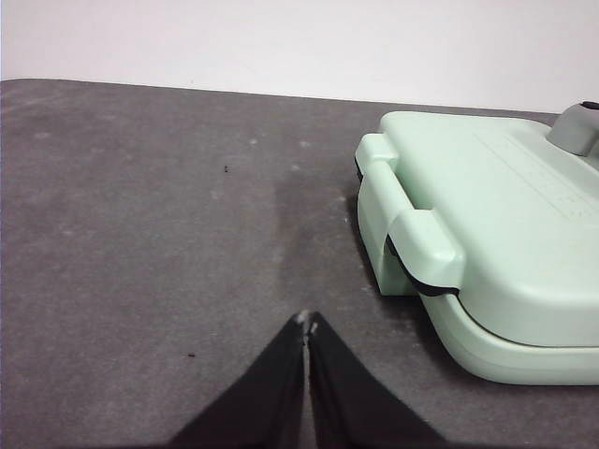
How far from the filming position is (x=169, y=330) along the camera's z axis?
0.261 metres

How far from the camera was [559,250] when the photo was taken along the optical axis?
0.718 ft

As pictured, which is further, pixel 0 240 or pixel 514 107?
pixel 514 107

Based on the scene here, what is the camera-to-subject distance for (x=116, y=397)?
22.2 cm

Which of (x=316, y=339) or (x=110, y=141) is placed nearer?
(x=316, y=339)

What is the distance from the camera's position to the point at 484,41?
674 millimetres

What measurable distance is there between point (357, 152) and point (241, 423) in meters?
0.304

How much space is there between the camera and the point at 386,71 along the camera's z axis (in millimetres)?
686

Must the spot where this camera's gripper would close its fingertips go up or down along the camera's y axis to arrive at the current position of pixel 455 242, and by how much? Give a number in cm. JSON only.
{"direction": "up", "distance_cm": 2.0}

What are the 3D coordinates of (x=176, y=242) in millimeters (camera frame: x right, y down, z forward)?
(-102, 14, 334)

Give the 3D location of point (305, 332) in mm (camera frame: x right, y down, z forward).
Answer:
(0, 27, 107)

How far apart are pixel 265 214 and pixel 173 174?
0.114m

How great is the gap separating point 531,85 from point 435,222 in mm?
612

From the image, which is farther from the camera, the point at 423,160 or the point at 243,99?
the point at 243,99

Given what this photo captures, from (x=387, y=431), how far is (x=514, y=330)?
0.522 ft

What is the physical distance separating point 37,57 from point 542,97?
31.79 inches

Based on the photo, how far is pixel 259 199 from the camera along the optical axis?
0.403 meters

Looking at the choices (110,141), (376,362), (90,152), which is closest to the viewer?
(376,362)

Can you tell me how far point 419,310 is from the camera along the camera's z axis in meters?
0.297

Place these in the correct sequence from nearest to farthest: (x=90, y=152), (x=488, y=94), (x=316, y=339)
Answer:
(x=316, y=339), (x=90, y=152), (x=488, y=94)

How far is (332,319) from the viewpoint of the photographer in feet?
0.926

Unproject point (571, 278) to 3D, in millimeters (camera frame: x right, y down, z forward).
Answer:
(125, 25, 201)

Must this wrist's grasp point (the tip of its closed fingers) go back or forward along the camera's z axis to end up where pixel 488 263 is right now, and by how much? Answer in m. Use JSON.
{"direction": "forward", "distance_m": 0.087}

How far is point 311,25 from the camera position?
0.637 meters

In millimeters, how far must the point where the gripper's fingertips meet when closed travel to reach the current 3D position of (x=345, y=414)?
51

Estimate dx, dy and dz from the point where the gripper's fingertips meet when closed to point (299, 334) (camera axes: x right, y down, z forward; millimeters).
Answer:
(-3, -3, -19)

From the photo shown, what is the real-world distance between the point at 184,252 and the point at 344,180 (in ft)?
0.651
